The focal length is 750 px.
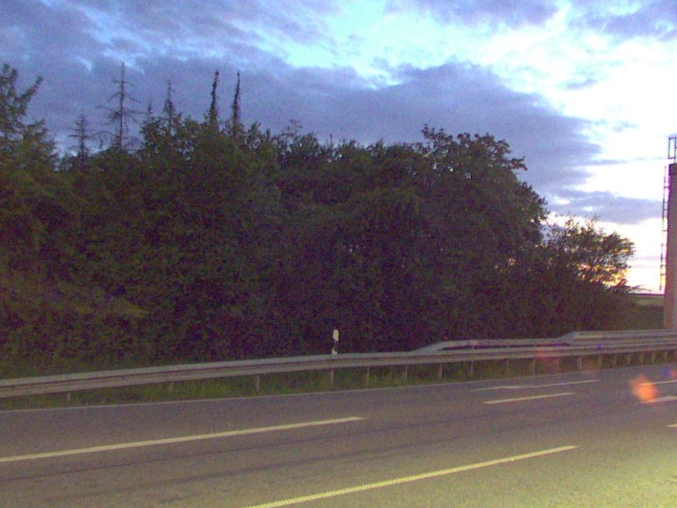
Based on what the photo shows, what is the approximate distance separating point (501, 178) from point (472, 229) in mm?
1885

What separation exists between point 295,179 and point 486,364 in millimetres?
8526

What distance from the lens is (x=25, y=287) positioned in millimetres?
17135

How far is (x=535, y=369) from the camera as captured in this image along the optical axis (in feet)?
72.8

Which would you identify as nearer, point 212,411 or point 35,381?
point 212,411

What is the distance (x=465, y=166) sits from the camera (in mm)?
24874

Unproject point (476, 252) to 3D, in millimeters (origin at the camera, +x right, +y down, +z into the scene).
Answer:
(4747, -8, 25972)

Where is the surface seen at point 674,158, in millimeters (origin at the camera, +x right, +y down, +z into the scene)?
(13560, -3667, 30932)

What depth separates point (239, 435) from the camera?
9.46 m

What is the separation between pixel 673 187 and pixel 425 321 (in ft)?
44.9

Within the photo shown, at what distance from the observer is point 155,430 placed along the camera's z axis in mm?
9921

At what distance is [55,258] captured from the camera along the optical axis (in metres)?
18.6

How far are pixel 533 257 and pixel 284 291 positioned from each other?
31.0ft

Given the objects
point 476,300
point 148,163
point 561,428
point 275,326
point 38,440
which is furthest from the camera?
point 476,300

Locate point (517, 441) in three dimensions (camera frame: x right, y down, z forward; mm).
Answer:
(2147, 2166, 8956)

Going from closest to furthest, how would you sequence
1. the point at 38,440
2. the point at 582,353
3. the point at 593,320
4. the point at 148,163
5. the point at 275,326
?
the point at 38,440
the point at 148,163
the point at 275,326
the point at 582,353
the point at 593,320

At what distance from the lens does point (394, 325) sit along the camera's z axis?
23.6 meters

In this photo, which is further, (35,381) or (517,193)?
(517,193)

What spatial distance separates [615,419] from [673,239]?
2236 centimetres

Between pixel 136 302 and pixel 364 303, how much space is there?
7.04 metres

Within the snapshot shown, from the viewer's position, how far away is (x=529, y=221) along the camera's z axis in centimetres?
2526

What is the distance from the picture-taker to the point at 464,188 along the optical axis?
972 inches

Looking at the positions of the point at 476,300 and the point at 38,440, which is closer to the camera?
the point at 38,440
